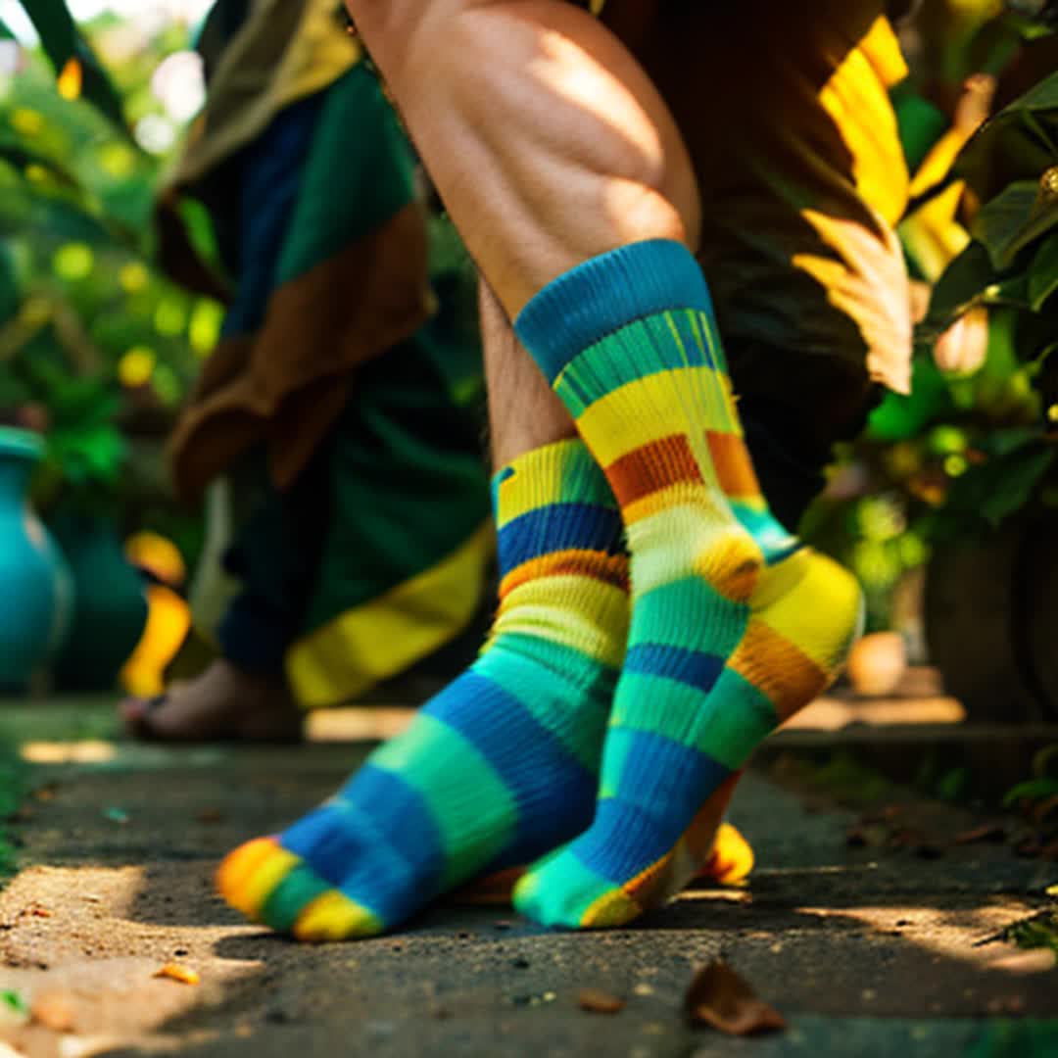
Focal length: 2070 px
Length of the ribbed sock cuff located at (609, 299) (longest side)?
roughly 3.7in

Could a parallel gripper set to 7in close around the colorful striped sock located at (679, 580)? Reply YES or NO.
YES

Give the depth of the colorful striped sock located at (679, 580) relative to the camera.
roughly 39.3in

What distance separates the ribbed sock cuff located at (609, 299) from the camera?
roughly 39.5in

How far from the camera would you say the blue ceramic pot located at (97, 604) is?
roughly 109.8in

